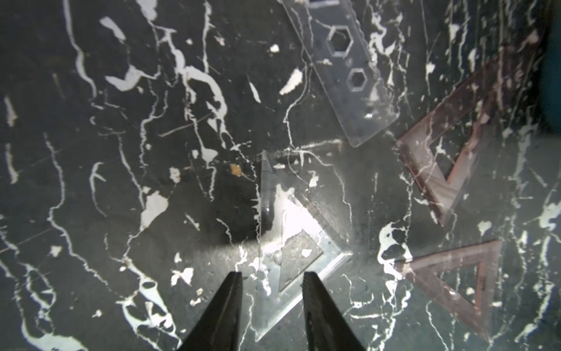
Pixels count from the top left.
[request] How far into the scene is point (196, 20), counting from the camera? Reply in plain English.
[reply] Point (196, 20) appears at a camera distance of 92 mm.
[request] How far does the camera sit from point (327, 86)? Reply in plain English.
[reply] From the viewpoint of this photo, point (327, 86) is 105 mm away.
[request] Depth of point (245, 172) from the viewer? Reply in plain English.
[reply] Along the camera's viewing axis, point (245, 172) is 109 mm out.
[request] I'm checking: point (504, 32) further than 90 mm from the camera?
[reply] yep
[request] How much distance separates the camera from point (190, 58)? Reply in plain English.
[reply] From the lens, point (190, 58) is about 95 mm away.
[request] How far does the camera sit from point (237, 302)? Reply in plain English.
[reply] The distance between the camera and point (237, 302) comes out to 87 mm.
